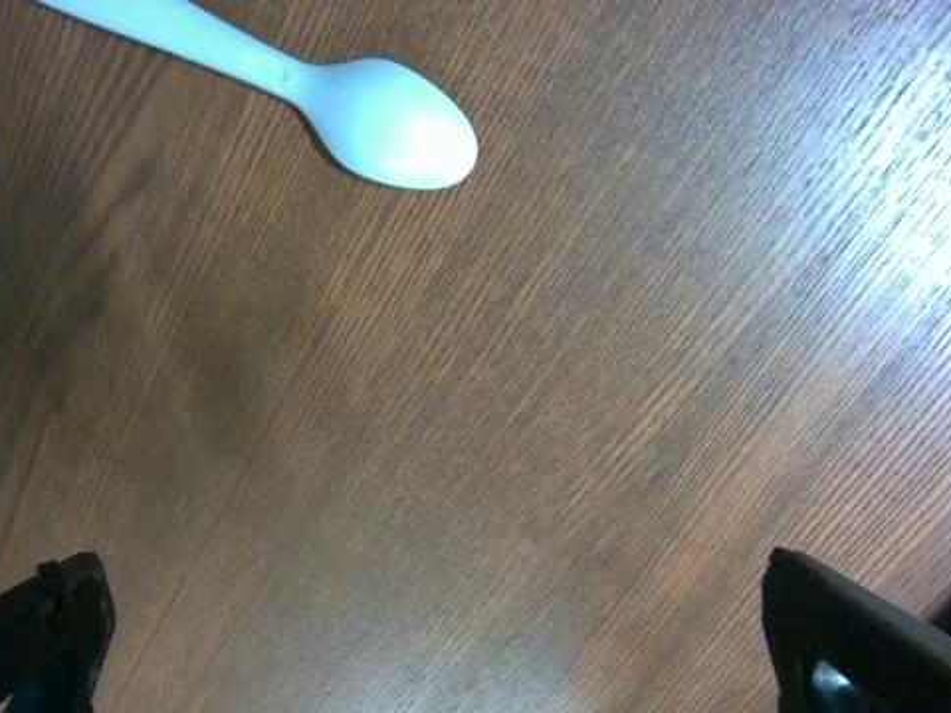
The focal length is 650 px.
If I wanted my jaws lined up with the white handle at pixel column 191, row 32, how far would I slide sideways? -> left: 70 millimeters
Up or down in my own frame, to aim at the white handle at pixel column 191, row 32? -> up
How far off is the white spoon at pixel column 393, row 127 from the fingertips in each gripper direction? -> left: 9 millimeters, up: 53 millimeters, forward: 129 millimeters
Along the direction of approach, how far does the white handle at pixel column 191, row 32 lie ahead of the tips? -> 144 millimeters
